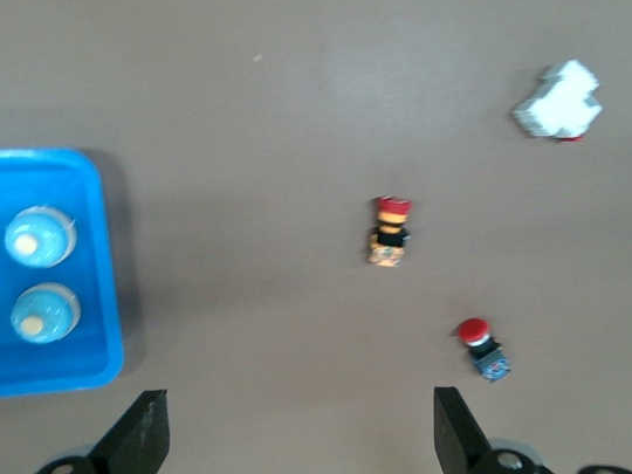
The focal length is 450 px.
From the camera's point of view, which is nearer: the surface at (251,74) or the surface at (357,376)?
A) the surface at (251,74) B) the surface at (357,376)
A
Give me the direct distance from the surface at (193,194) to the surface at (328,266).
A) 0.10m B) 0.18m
B
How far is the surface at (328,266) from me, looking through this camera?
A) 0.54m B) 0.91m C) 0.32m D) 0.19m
A
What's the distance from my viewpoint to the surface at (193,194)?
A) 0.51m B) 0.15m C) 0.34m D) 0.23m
A
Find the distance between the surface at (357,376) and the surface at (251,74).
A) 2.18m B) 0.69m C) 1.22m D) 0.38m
D
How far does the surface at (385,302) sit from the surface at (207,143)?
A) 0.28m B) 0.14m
A
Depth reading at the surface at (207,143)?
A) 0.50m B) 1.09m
A
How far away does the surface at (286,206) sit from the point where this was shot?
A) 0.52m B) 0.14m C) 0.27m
A
